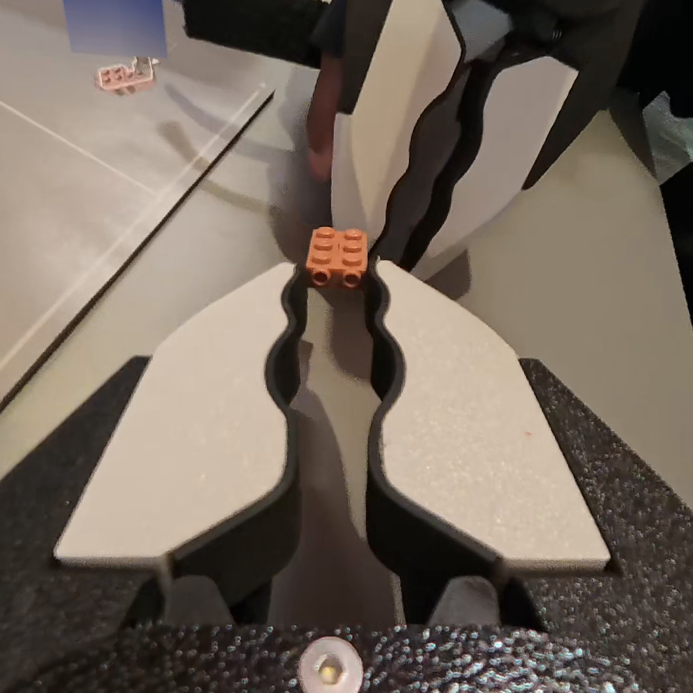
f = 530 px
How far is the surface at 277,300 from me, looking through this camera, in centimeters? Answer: 10.9 cm
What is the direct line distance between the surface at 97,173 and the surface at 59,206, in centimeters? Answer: 2.0 cm
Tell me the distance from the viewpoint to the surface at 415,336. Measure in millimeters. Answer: 100 mm
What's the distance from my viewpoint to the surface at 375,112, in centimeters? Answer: 16.0 cm
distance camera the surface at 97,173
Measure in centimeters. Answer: 18.1 cm
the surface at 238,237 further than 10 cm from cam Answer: Yes
